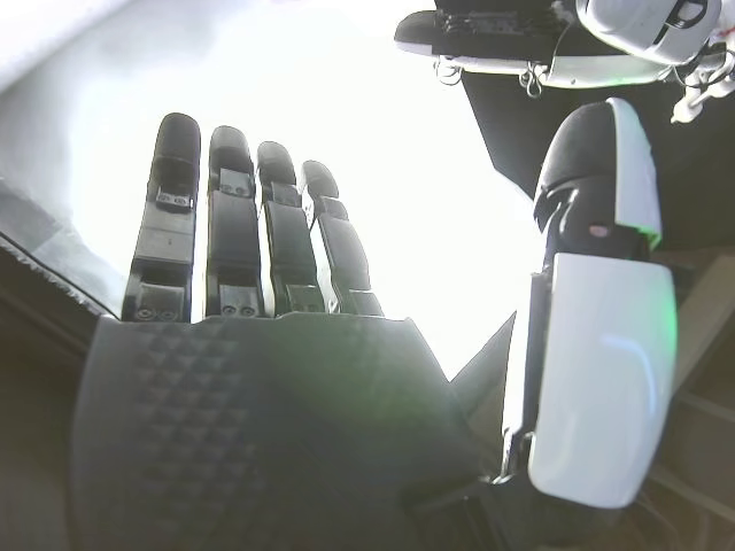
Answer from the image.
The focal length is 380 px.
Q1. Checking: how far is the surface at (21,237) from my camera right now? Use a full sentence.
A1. The scene depth at the surface at (21,237) is 424 millimeters.

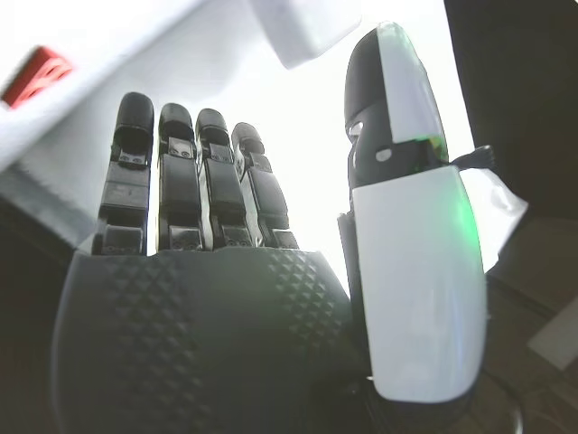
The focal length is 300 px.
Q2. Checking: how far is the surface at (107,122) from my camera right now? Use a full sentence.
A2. The scene depth at the surface at (107,122) is 377 millimeters.

